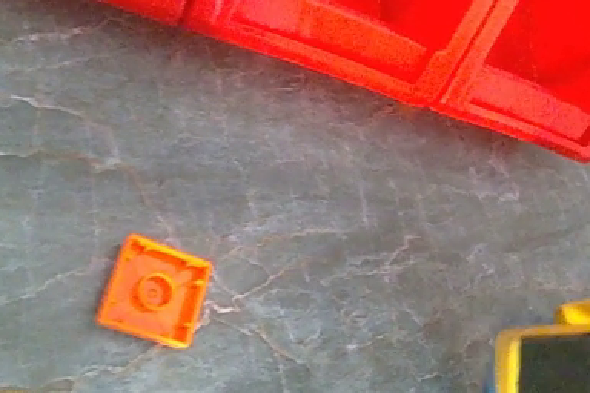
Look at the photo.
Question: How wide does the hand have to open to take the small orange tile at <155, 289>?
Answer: about 3.3 centimeters

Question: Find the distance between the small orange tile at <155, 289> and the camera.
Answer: about 21.6 centimeters

